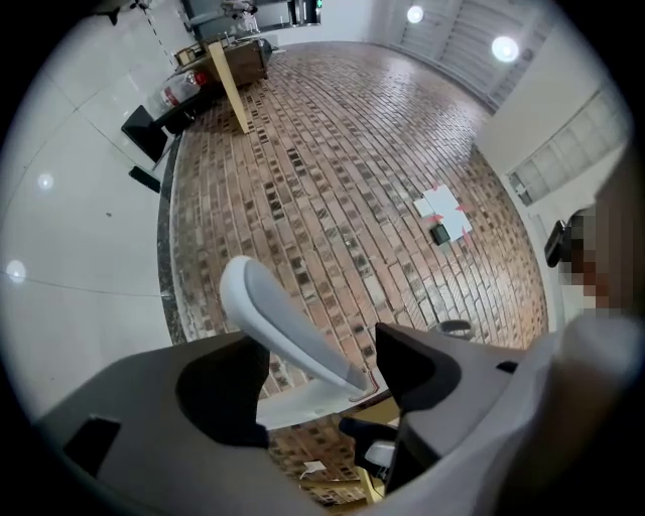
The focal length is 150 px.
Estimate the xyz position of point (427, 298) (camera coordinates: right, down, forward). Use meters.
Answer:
(0.441, 0.190, 0.560)

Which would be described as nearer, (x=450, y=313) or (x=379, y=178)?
(x=450, y=313)

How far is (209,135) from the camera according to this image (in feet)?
2.69

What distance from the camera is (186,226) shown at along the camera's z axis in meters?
0.64

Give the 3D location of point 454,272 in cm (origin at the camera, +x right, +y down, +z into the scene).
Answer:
(60.9, 8.6, 58.3)

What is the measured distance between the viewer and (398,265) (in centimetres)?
59.5

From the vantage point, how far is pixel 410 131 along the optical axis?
809 mm

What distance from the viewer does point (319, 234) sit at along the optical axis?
0.63 meters

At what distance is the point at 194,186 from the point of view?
2.304 feet

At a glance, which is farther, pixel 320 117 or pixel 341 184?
pixel 320 117

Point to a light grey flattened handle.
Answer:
(270,310)

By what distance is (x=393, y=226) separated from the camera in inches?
25.07

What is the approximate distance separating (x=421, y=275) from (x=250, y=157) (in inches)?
42.25

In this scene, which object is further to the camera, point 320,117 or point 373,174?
point 320,117

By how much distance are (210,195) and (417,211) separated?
3.535 feet

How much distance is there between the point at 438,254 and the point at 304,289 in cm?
61.8

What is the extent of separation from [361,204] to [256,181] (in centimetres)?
53.3

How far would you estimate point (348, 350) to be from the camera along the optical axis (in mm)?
521
